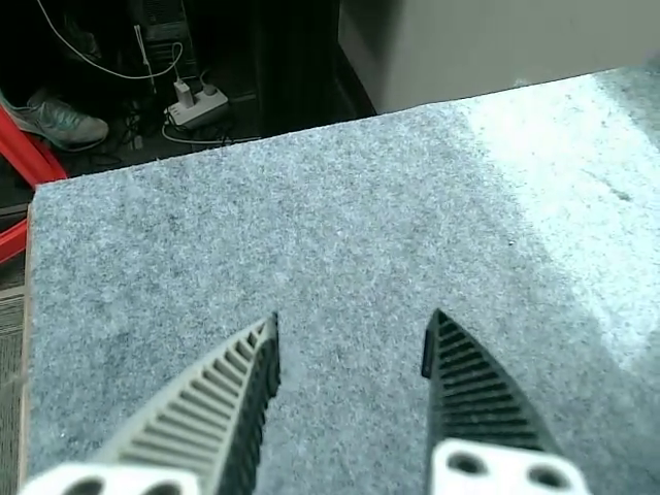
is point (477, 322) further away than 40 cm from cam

no

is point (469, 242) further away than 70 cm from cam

no

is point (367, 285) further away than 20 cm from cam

yes

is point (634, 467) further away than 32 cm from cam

no

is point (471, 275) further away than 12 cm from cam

yes

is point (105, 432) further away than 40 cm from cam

no

